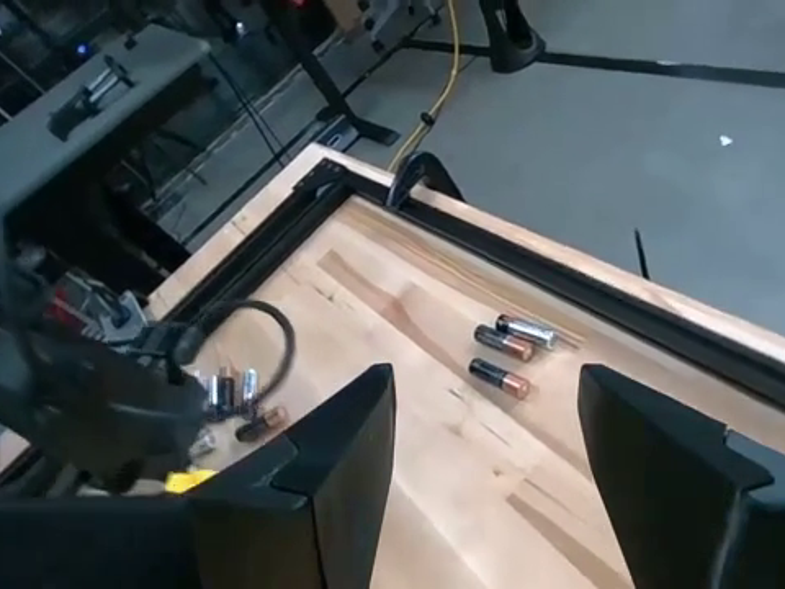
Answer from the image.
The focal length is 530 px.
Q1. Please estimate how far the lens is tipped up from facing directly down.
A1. 49°.

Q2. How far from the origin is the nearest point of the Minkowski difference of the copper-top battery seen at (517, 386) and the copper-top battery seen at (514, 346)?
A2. 12 millimeters.

